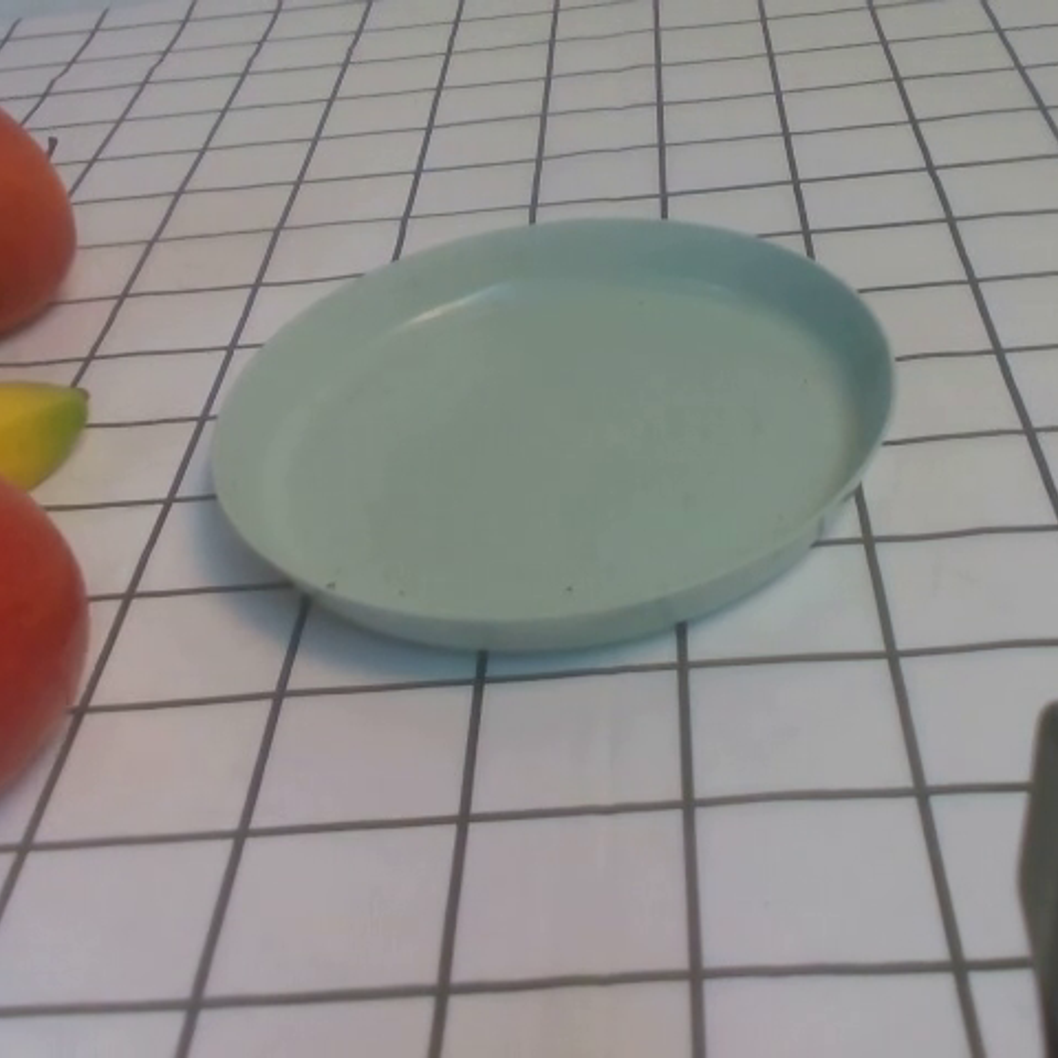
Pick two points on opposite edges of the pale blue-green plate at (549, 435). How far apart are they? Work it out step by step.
Actual span ≈ 18.2 cm
Opposite edges: (218, 492), (892, 380)
Span in pixels = √((892 - 218)² + (492 - 380)²) = 683 px
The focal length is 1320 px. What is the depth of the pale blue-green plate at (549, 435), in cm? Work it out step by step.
Depth = focal length × actual span / span in pixels = 1320 × 18.2 / 683 = 35.2 cm
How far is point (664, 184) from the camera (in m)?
0.503
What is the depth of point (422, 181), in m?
0.525
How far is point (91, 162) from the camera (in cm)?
57.0
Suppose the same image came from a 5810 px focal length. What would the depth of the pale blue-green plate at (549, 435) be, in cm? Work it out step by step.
Depth = focal length × actual span / span in pixels = 5810 × 18.2 / 683 = 154.8 cm
